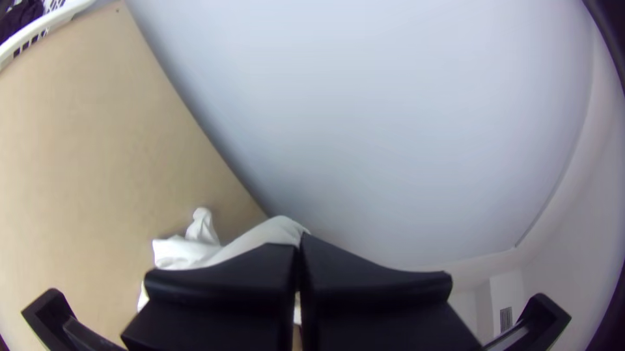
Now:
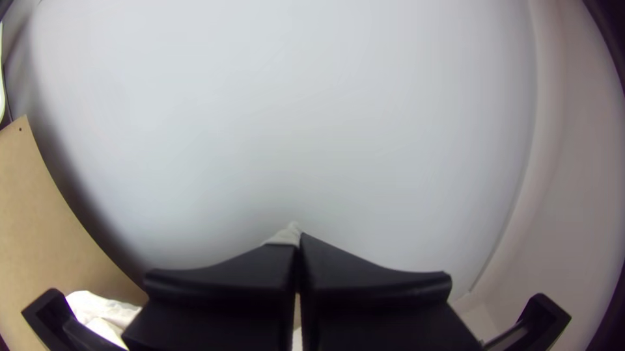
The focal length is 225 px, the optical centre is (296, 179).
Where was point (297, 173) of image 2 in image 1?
[408, 49]
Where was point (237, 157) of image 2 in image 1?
[356, 25]
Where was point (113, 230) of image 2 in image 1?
[196, 106]
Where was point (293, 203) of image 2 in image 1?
[400, 76]
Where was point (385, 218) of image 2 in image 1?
[471, 113]
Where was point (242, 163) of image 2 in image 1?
[361, 31]
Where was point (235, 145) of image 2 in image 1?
[356, 14]
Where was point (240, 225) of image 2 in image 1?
[347, 93]
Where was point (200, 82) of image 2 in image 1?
out of view
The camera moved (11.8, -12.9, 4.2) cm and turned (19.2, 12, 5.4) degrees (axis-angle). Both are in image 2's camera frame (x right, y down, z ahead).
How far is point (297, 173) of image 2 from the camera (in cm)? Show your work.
In image 1: (408, 49)
Lens distortion: too large to triangulate
Depth by eye ~ 42.0 cm
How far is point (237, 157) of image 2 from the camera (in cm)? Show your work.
In image 1: (356, 25)
Lens distortion: too large to triangulate
Depth by eye ~ 39.7 cm
